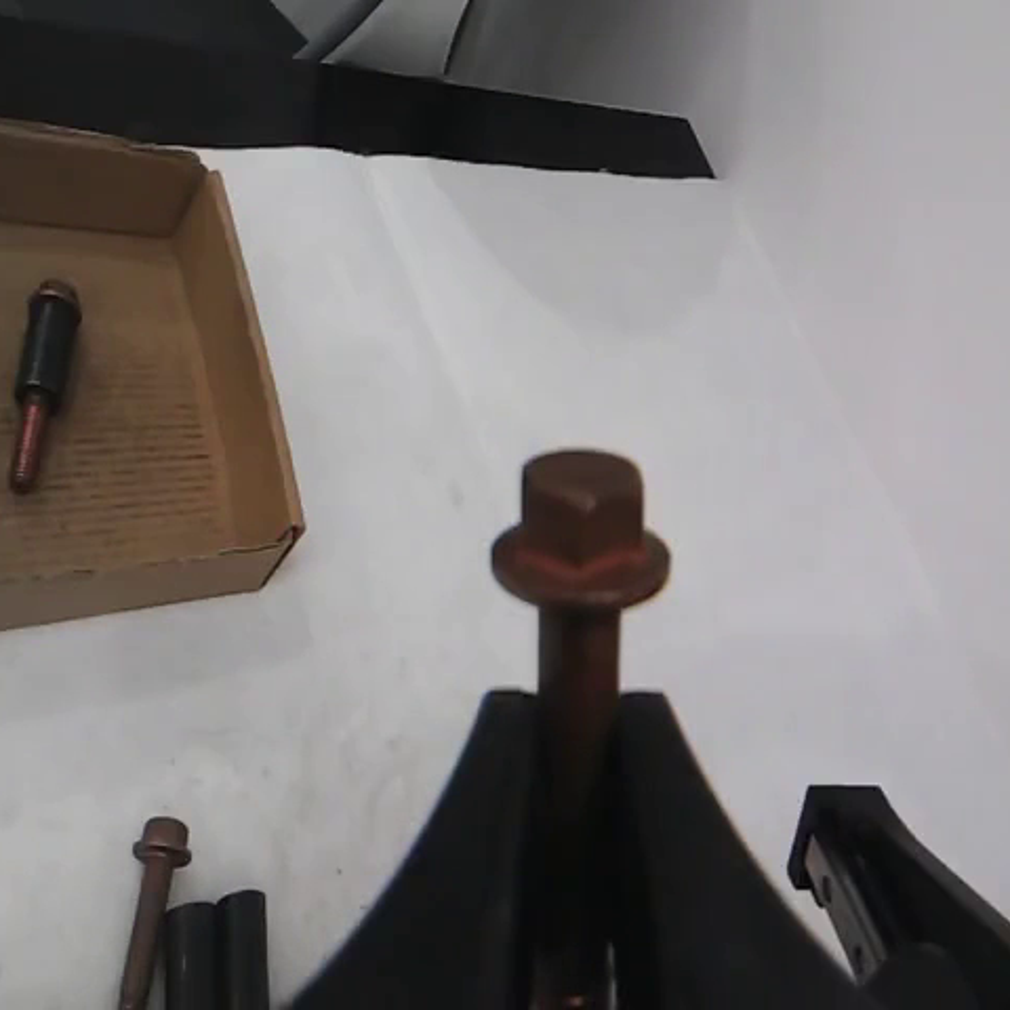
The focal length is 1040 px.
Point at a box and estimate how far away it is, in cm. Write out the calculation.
Location: (167, 499)
Edges: (95, 137), (95, 613)
Apparent span = 613 - 137 = 476 px
Actual span ≈ 16.3 cm
Depth = focal length · actual span / apparent span = 1040 · 16.3 / 476 = 35.6 cm
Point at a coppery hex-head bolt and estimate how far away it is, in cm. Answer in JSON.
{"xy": [53, 306], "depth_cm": 35.2}
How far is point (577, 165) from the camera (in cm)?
57.3
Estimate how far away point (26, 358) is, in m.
0.341
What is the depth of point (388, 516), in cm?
40.6
